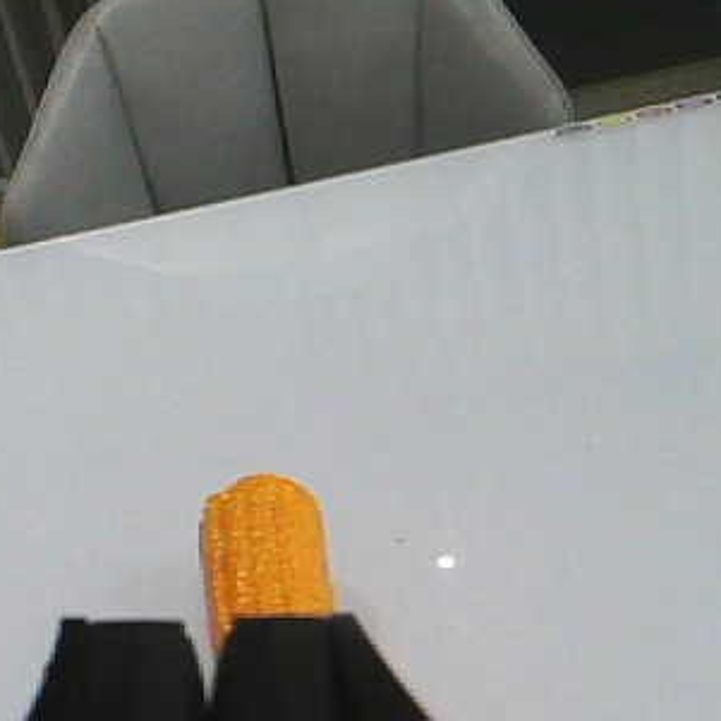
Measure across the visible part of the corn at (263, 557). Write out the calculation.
True size ≈ 4.2 cm
Edges: (204, 567), (327, 548)
Size in pixels = √((327 − 204)² + (567 − 548)²) = 124 px
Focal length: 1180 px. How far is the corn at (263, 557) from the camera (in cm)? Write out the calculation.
Distance = focal length × true size ÷ size in pixels = 1180 × 4.2 ÷ 124 = 40.0 cm
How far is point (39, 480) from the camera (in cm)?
56.2
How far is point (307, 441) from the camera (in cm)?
53.5
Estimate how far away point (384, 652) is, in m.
0.40
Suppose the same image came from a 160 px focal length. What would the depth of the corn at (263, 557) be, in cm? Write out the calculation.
Distance = focal length × true size ÷ size in pixels = 160 × 4.2 ÷ 124 = 5.4 cm
